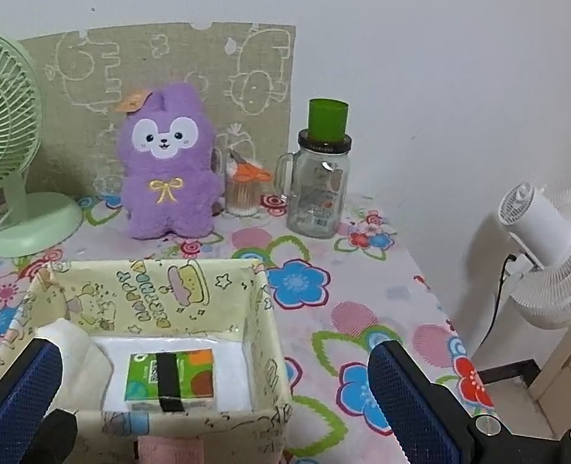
camera depth of the spot at pixel (x=147, y=51):
49.5 centimeters
farther target (the spot at pixel (x=192, y=391), the spot at pixel (x=86, y=150)):
The spot at pixel (x=86, y=150)
the spot at pixel (x=49, y=86) depth value:
48.6 centimeters
the spot at pixel (x=490, y=125)/the spot at pixel (x=485, y=38) farther from lens:
The spot at pixel (x=490, y=125)
lens-to-spot at pixel (x=199, y=110) distance:
51.3 centimeters
